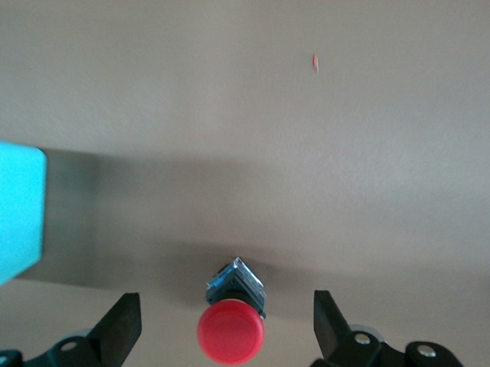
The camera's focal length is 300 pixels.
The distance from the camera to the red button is 16.8 centimeters.
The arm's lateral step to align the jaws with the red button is 0.1 centimeters right.
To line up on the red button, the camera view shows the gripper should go down.
